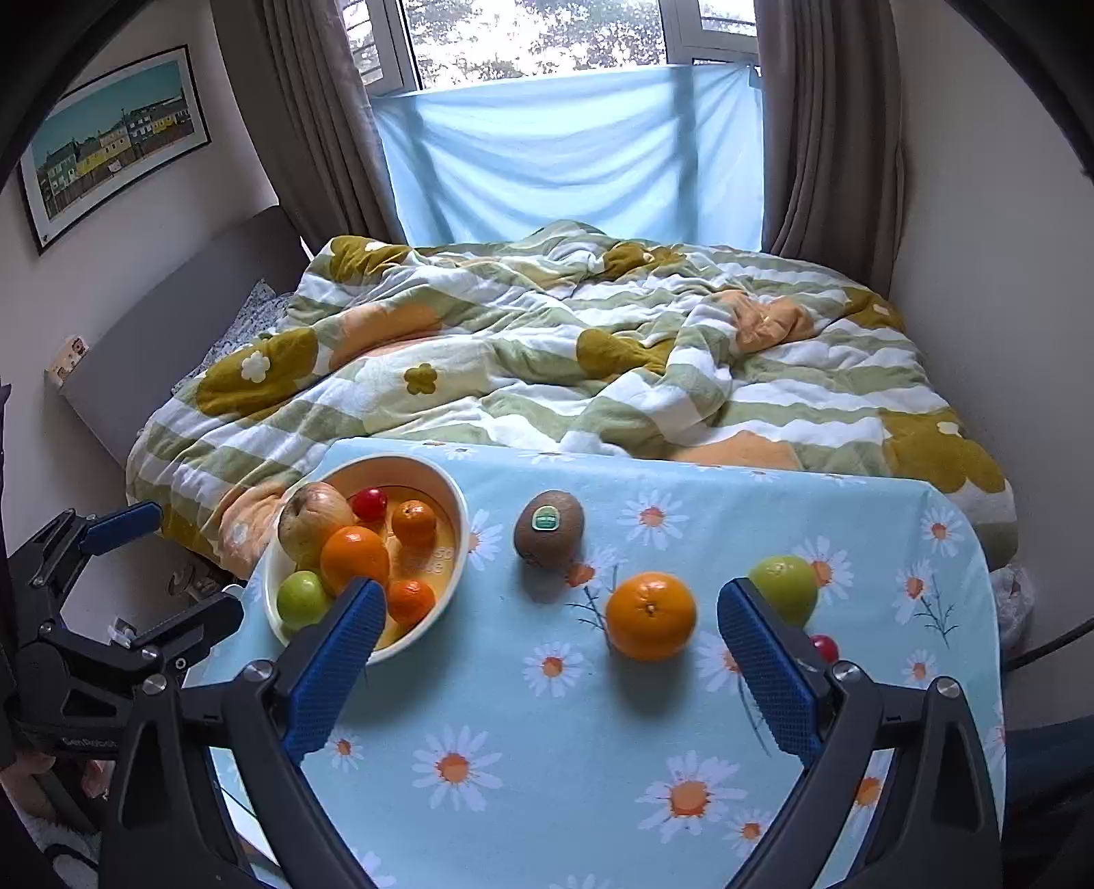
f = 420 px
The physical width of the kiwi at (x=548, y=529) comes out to 4.8 centimetres.
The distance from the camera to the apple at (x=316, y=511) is 29.8 centimetres.
